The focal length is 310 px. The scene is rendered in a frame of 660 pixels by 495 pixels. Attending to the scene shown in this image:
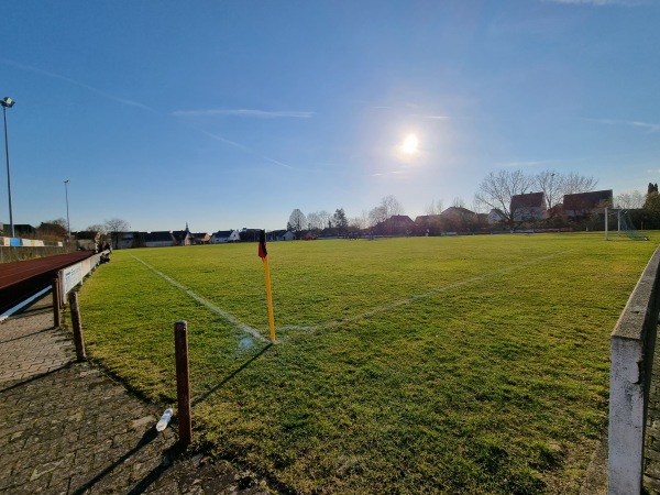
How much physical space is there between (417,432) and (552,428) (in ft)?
4.15

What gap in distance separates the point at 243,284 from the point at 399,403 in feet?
30.7

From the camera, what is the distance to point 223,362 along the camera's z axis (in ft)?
15.6

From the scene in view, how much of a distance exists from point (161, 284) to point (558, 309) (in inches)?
534

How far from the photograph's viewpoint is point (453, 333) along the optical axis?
5.47 meters

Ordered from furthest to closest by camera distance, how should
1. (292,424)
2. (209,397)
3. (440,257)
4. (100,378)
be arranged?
(440,257) > (100,378) > (209,397) > (292,424)

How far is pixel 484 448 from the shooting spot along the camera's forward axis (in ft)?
8.71

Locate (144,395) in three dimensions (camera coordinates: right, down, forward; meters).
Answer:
(-2.35, 1.87, 3.89)

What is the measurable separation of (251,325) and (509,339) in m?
4.95

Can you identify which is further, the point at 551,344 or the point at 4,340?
the point at 4,340

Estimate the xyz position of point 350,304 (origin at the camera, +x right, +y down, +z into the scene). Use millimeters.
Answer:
(526, 1464, 7941)

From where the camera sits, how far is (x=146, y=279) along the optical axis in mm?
14438

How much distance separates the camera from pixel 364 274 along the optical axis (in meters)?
12.9

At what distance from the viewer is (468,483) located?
2.31m

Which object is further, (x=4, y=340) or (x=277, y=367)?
(x=4, y=340)

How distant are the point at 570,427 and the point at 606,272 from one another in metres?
11.2

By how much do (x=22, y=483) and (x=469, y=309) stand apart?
23.8ft

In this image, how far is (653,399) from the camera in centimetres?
337

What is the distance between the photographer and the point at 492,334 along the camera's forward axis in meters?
5.35

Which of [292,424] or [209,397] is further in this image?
[209,397]

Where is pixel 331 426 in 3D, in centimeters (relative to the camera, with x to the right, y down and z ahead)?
(2, 178, 306)

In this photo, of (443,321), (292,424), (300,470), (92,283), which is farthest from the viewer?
(92,283)

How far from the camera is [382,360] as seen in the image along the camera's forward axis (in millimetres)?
4535
